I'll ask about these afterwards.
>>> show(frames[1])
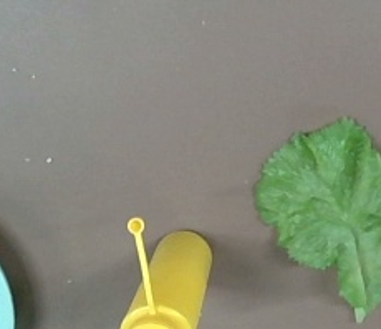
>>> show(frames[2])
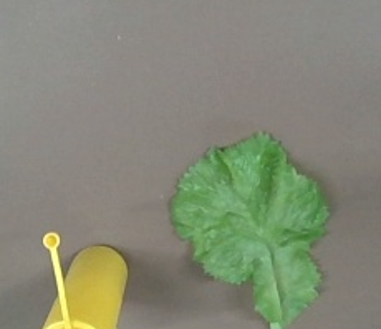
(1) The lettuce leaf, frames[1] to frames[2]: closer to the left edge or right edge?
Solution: Left edge.
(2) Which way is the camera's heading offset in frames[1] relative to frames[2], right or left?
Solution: Left.
